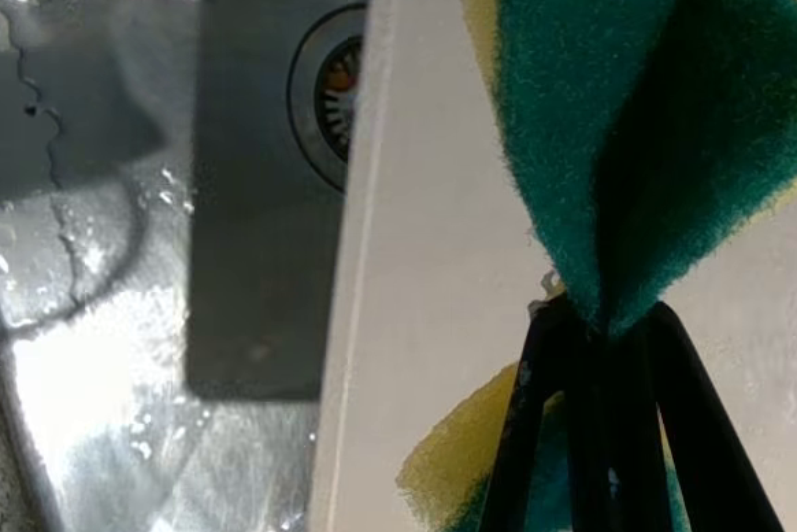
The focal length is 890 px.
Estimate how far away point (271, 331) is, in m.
0.49
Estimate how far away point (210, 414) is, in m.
0.48
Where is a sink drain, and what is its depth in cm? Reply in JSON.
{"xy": [325, 63], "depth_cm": 49.5}
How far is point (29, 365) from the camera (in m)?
0.43
